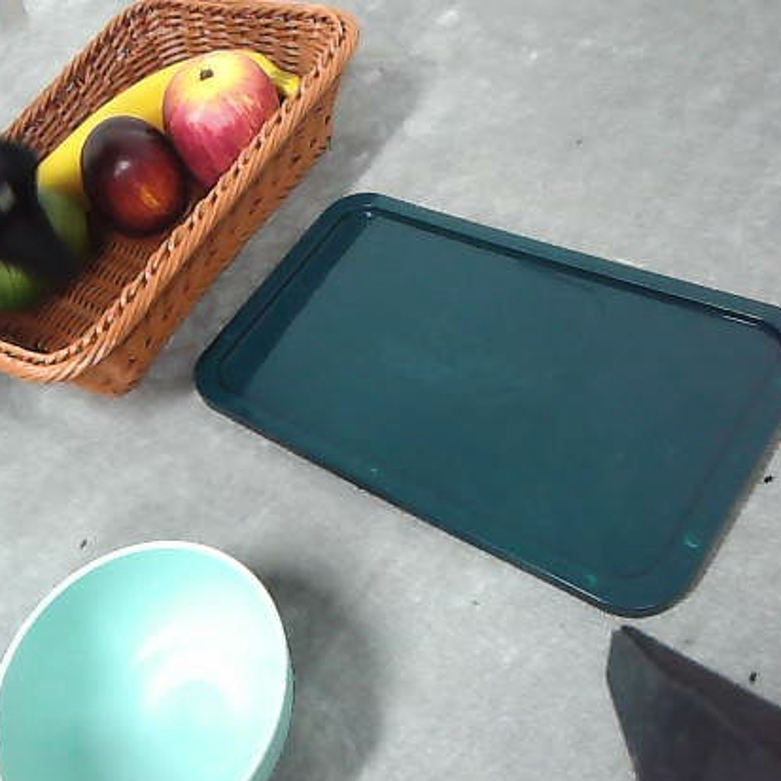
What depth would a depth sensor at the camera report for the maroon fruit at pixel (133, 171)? 49.1 centimeters
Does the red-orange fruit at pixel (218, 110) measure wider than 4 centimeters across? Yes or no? Yes
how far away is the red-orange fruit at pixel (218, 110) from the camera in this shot 48.1 centimeters
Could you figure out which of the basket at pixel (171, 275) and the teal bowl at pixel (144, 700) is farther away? The basket
